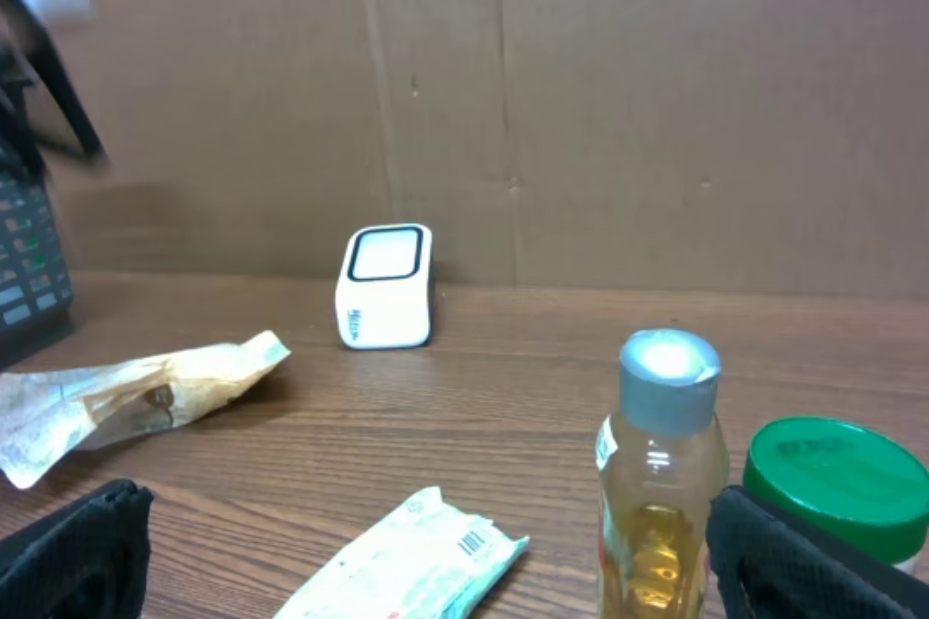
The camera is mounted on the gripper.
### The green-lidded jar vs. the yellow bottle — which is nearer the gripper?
The yellow bottle

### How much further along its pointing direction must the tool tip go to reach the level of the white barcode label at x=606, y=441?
~3.4 in

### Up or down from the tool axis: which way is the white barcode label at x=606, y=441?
Down

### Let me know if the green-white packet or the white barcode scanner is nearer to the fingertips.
The green-white packet

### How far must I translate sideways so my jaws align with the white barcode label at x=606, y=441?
2.2 in to the right

